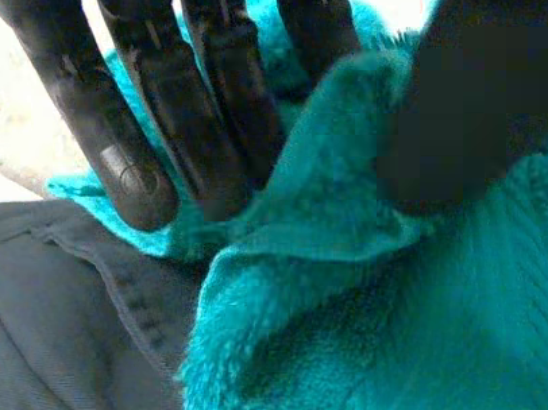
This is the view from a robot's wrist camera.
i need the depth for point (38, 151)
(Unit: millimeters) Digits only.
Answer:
454
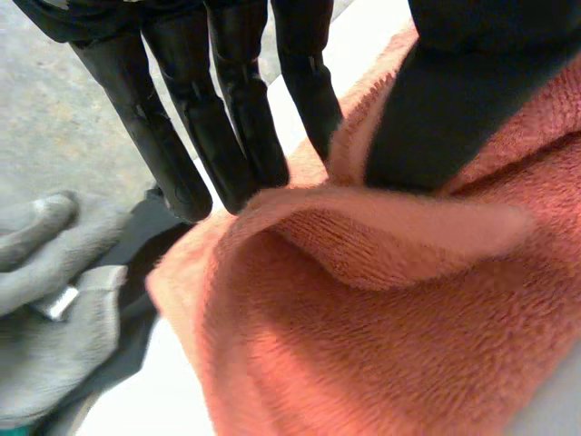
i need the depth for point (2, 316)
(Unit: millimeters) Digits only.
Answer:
257
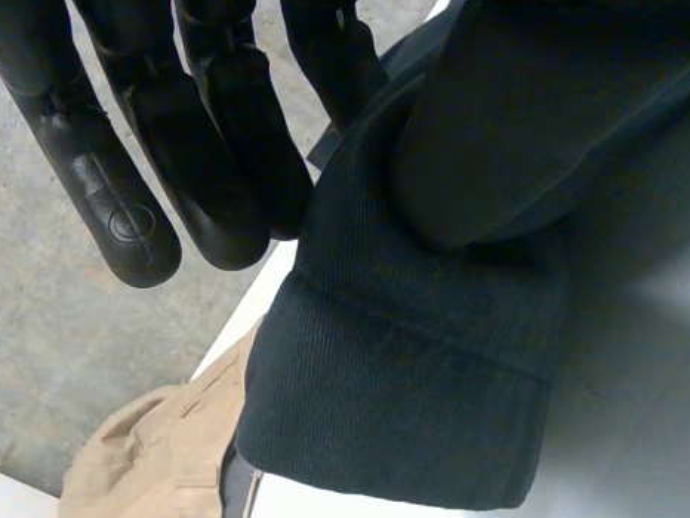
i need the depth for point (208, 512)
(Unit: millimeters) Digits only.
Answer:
373
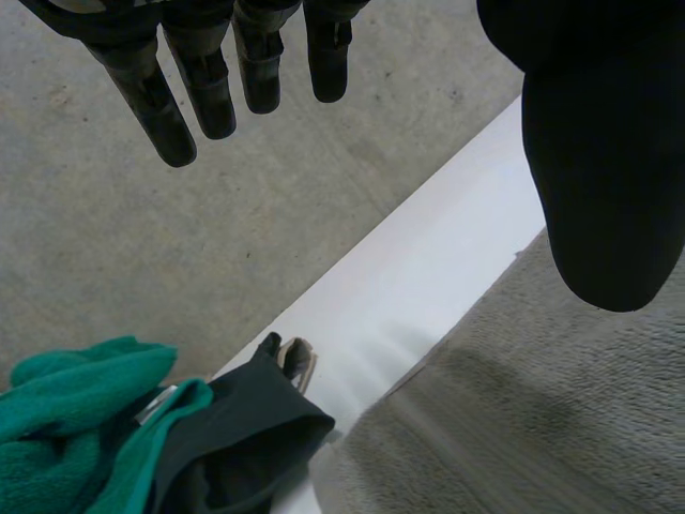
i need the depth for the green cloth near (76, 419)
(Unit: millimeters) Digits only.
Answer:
329
